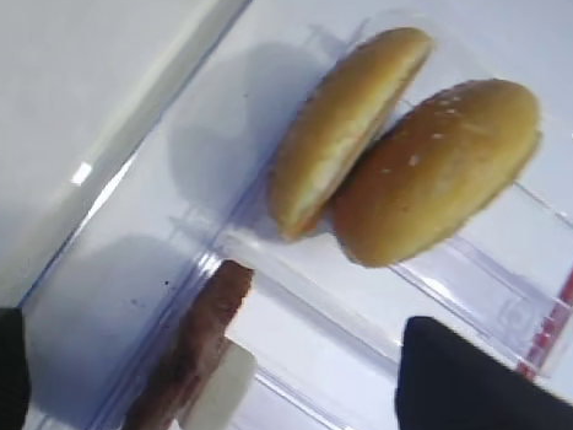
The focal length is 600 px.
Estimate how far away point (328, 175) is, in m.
0.205
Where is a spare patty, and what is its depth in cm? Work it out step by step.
Position in the image: (183, 374)
Edge pixels: (157, 364), (198, 389)
Size in pixels = sqrt((198 - 157)**2 + (389 - 364)**2) = 48 px
Actual size ~ 1.6 cm
Distance from the camera = focal length * actual size / size in pixels = 600 * 1.6 / 48 = 20.0 cm
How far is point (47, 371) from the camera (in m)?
0.270
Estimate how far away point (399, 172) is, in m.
0.219
